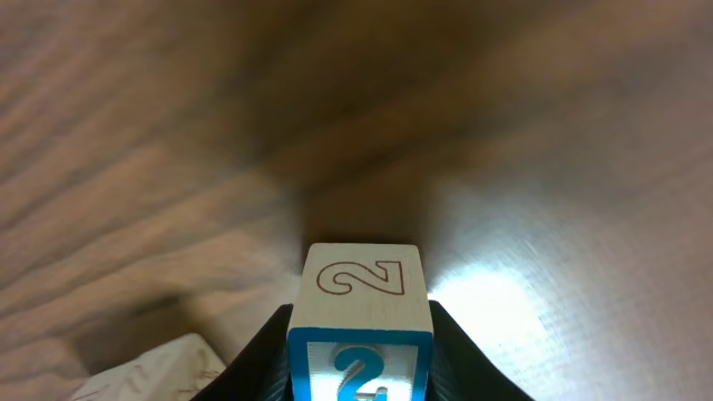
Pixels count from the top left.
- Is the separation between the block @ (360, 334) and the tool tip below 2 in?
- Yes.
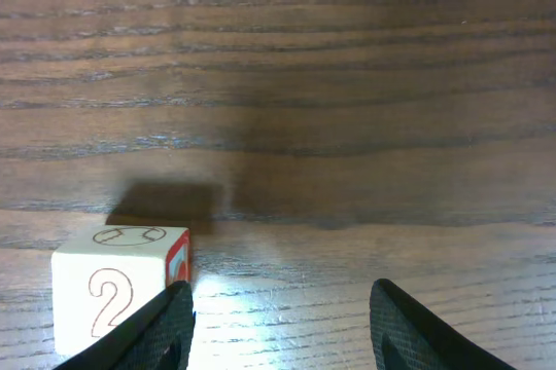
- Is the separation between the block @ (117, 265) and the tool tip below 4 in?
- Yes.
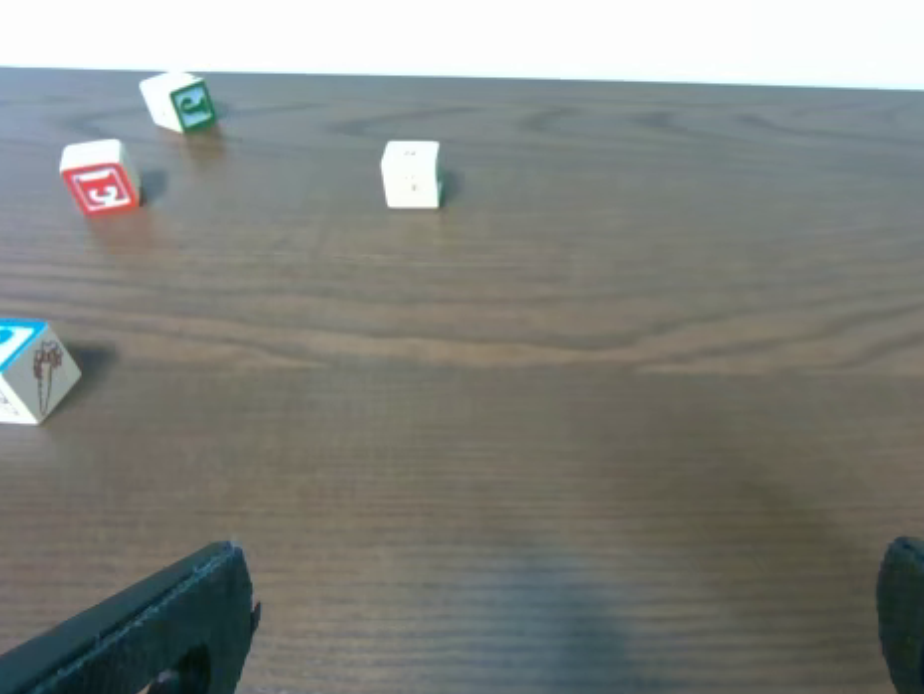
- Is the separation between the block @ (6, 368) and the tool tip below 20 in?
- Yes.
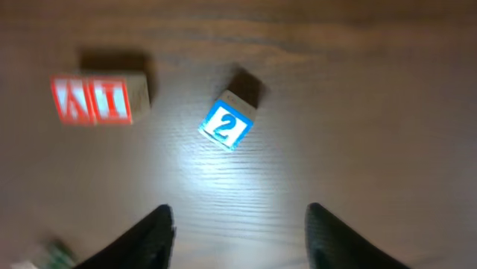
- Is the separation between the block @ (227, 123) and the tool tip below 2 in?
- No.
